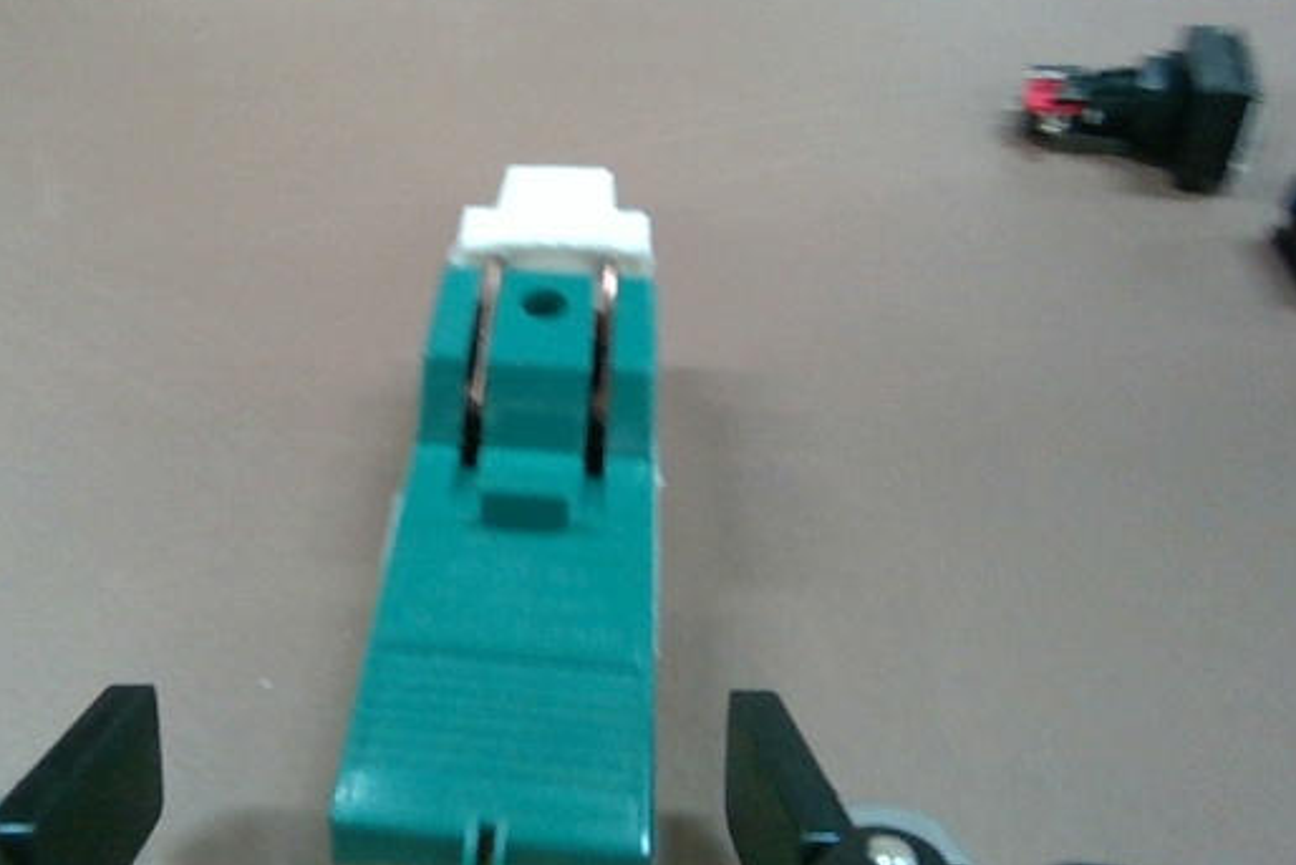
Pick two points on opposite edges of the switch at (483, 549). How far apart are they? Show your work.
Real size ≈ 4.4 cm
Edge pixels: (387, 548), (656, 553)
Apparent size = √((656 − 387)² + (553 − 548)²) = 269 px
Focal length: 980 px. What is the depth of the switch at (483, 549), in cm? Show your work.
Distance = focal length × real size ÷ apparent size = 980 × 4.4 ÷ 269 = 16.0 cm
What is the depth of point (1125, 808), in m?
0.159
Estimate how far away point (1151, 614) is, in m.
0.186
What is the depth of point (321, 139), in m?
0.323
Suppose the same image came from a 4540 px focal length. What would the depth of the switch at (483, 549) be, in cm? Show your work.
Distance = focal length × real size ÷ apparent size = 4540 × 4.4 ÷ 269 = 74.3 cm
